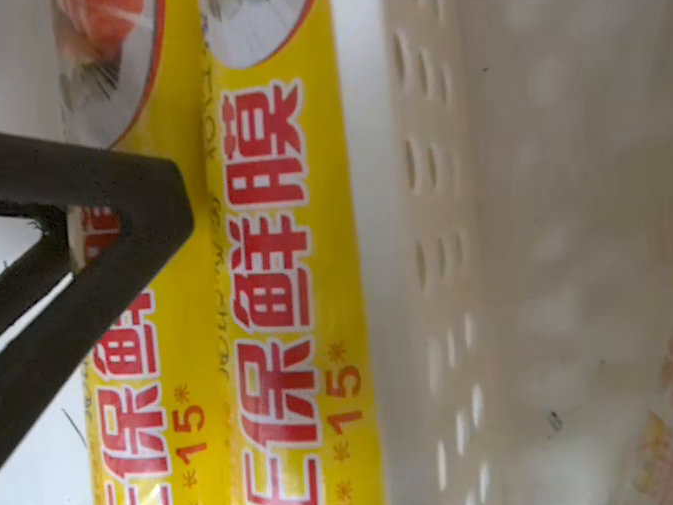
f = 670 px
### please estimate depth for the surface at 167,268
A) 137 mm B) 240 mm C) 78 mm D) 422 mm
A

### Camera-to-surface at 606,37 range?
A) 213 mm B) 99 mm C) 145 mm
C

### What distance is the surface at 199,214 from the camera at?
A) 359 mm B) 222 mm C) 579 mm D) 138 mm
D

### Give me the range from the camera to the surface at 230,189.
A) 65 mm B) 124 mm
B

